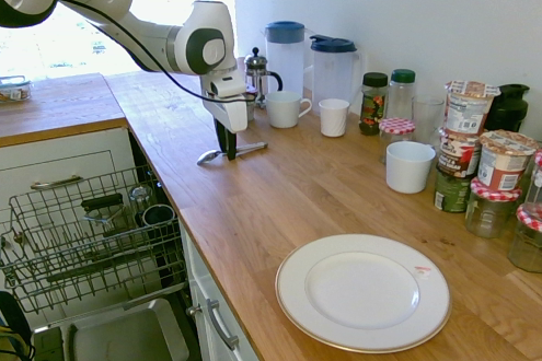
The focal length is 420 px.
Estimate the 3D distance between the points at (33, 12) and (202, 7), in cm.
42.1
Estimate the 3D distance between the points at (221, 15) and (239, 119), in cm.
20.5
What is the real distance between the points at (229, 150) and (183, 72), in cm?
22.6
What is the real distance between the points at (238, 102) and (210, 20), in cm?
16.4
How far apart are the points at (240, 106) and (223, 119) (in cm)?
6.2
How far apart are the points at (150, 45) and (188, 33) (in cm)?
8.6
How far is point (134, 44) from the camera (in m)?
0.795
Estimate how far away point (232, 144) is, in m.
0.988
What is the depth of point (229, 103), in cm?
88.0
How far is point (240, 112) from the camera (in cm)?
89.4
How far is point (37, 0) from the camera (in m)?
0.446
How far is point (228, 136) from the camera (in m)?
0.966
